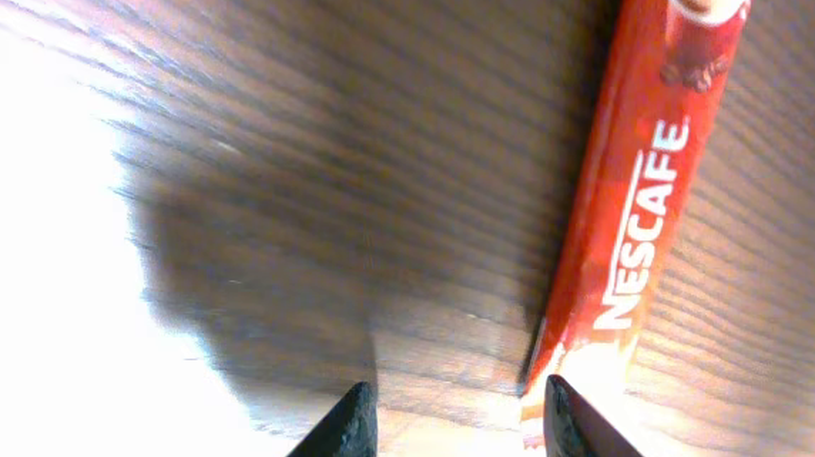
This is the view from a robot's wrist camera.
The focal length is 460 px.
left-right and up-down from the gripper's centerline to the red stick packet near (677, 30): right by 41 mm and up by 73 mm
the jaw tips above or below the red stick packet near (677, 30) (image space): below
